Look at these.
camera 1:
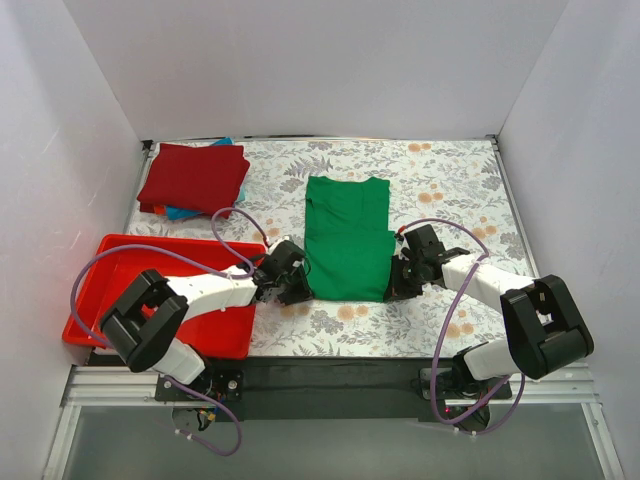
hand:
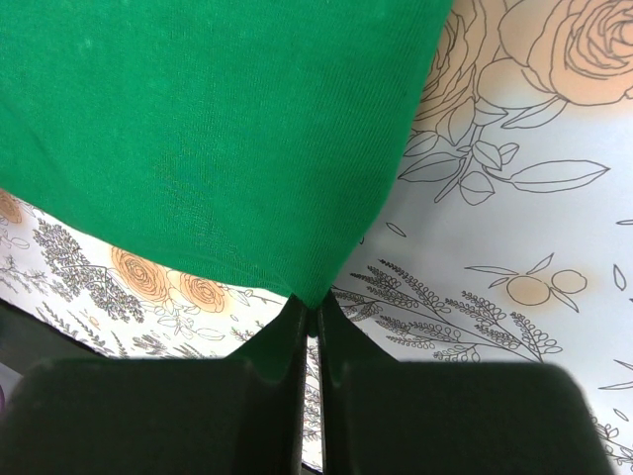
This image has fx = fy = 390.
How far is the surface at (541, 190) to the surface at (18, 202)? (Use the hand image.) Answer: 10 inches or so.
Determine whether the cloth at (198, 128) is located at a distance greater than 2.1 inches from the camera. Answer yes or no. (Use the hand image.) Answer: yes
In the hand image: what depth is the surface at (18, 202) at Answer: I'd say 9 inches.
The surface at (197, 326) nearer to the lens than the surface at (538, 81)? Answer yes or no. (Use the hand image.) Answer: no
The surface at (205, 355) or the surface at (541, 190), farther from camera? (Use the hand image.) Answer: The surface at (205, 355), it's more distant.
